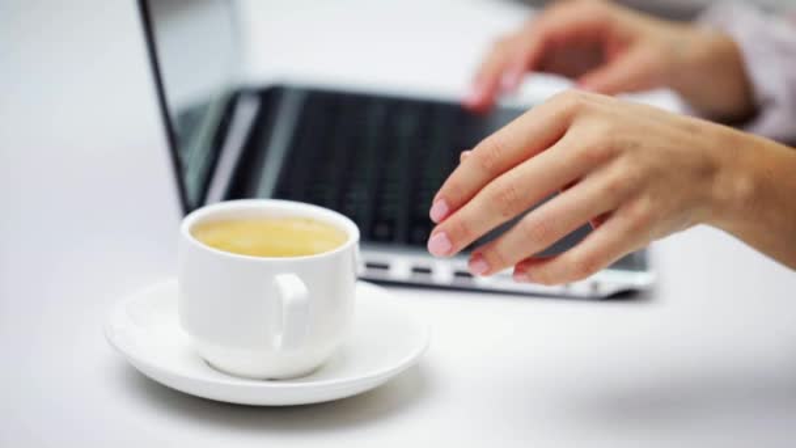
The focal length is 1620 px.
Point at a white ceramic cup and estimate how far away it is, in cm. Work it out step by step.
Pixel: (266, 296)
Edges: (180, 288), (352, 303)
Apparent span = √((352 − 180)² + (303 − 288)²) = 173 px
Real span ≈ 7.7 cm
Depth = focal length × real span ÷ apparent span = 1620 × 7.7 ÷ 173 = 72.1 cm
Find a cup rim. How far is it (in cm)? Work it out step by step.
Pixel: (269, 205)
Edges: (181, 223), (359, 232)
Apparent span = √((359 − 181)² + (232 − 223)²) = 178 px
Real span ≈ 8.3 cm
Depth = focal length × real span ÷ apparent span = 1620 × 8.3 ÷ 178 = 75.5 cm
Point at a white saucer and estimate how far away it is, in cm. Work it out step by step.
Pixel: (330, 381)
Edges: (108, 339), (419, 355)
Apparent span = √((419 − 108)² + (355 − 339)²) = 311 px
Real span ≈ 14.6 cm
Depth = focal length × real span ÷ apparent span = 1620 × 14.6 ÷ 311 = 76.1 cm
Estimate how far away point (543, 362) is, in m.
0.81
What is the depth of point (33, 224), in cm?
92.6
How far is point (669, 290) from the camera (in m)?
0.91
